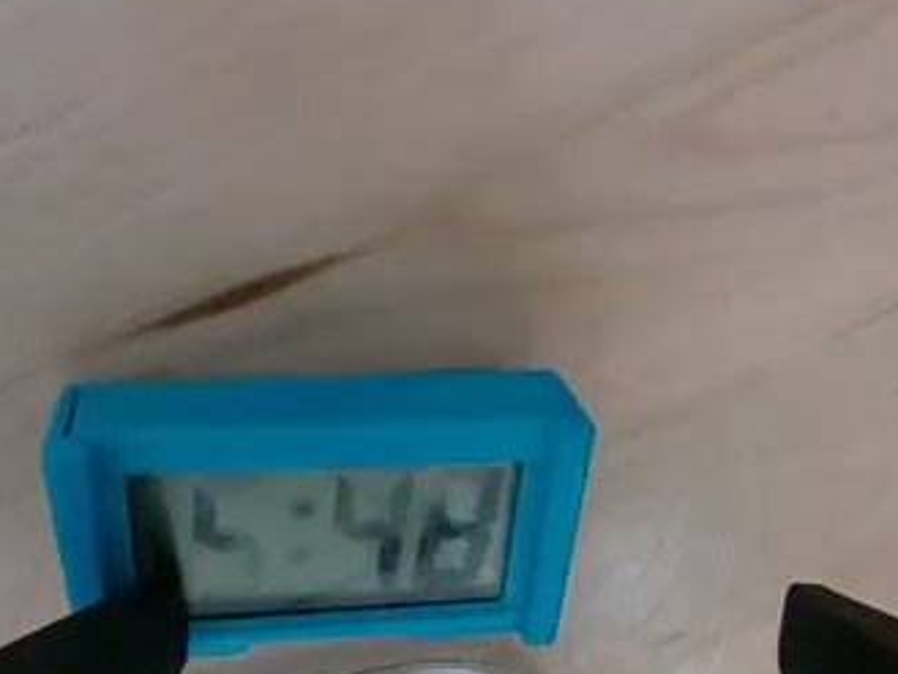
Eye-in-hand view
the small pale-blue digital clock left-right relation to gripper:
Left.
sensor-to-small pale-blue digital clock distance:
4 in.
